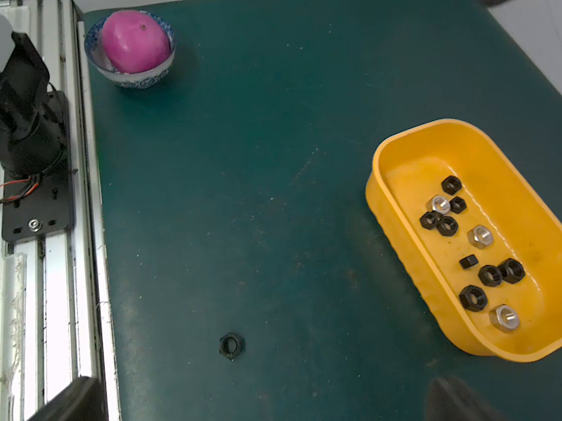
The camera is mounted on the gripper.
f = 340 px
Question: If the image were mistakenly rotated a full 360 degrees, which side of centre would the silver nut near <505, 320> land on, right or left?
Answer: right

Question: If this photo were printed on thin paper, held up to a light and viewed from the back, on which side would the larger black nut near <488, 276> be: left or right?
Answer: left

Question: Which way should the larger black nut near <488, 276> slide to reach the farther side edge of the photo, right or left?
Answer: left

